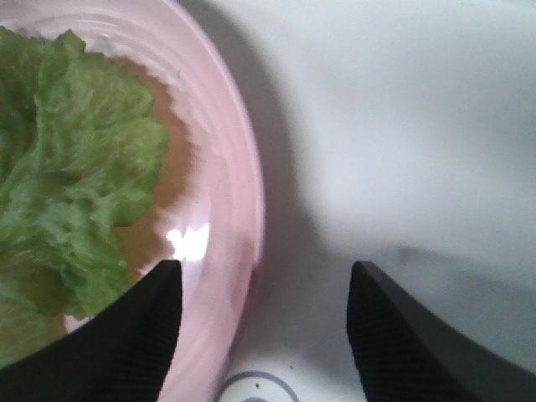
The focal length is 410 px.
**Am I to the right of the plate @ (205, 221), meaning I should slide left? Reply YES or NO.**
YES

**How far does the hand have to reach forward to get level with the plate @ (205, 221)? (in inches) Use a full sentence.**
The fingertips would draw even with the plate @ (205, 221) after a forward move of 1.6 in.

